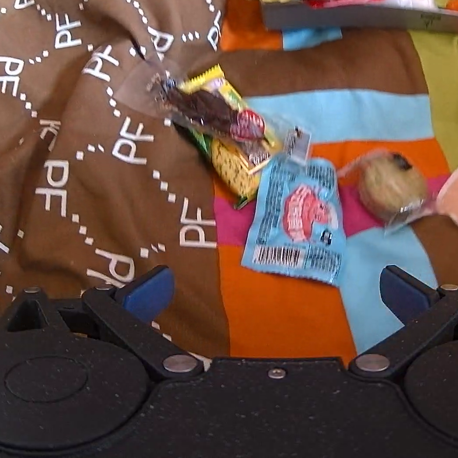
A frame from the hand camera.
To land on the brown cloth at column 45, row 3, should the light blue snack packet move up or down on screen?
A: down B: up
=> B
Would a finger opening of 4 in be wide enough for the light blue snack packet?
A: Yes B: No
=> A
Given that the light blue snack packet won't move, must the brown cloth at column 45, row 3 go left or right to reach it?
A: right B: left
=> A
